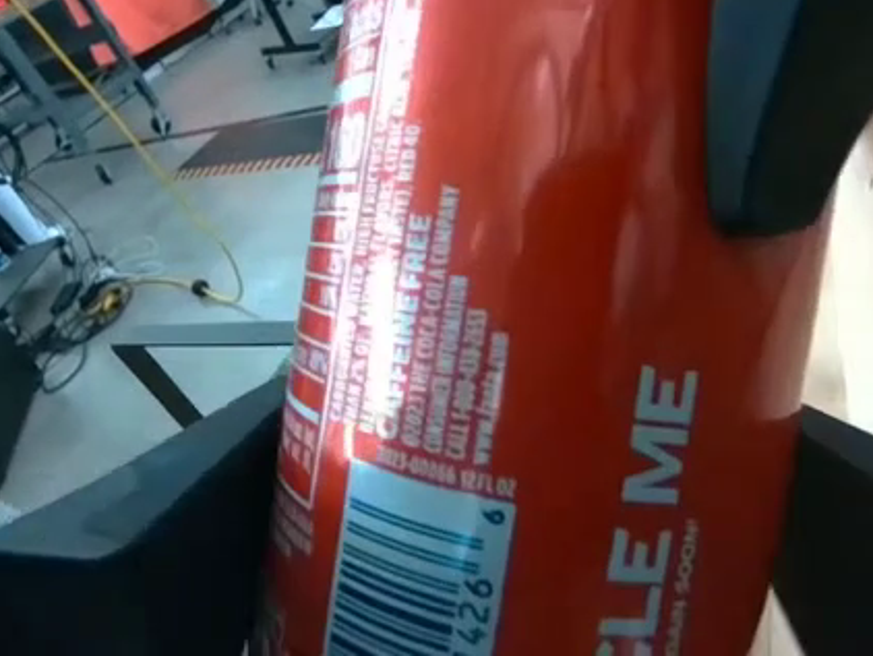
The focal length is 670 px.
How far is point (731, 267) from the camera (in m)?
0.065
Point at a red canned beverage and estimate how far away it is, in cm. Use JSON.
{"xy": [551, 354], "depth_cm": 6.3}
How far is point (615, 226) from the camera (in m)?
0.061
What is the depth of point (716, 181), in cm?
6.3
